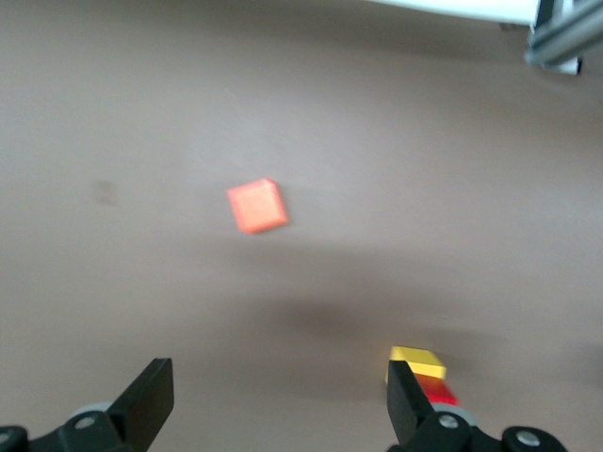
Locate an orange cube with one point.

[257, 206]

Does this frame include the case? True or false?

false

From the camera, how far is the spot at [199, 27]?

Roughly 427 mm.

